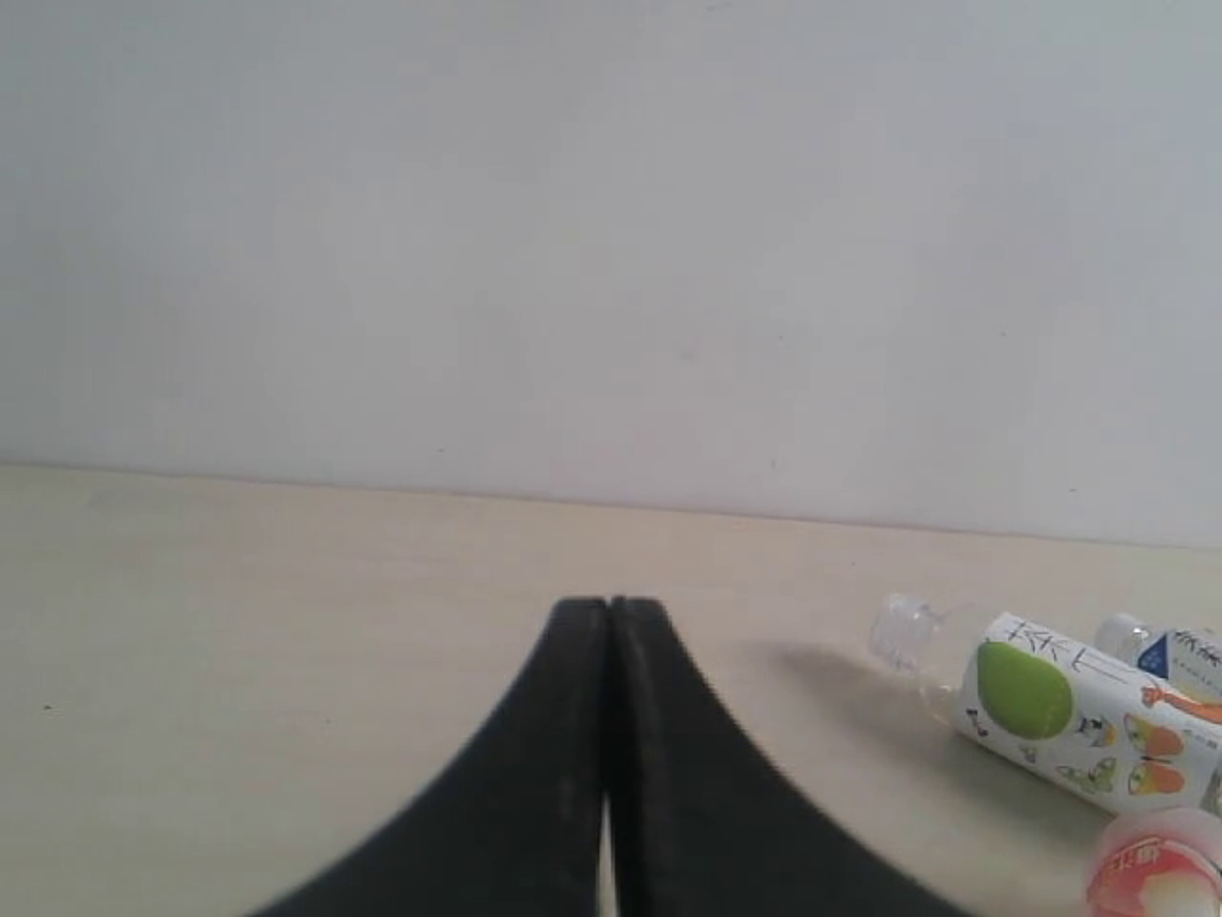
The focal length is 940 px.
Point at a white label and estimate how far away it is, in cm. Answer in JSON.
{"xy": [1089, 721], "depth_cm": 42.1}
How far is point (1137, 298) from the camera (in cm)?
67.7
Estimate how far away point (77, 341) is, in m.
0.647
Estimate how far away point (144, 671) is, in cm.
46.6
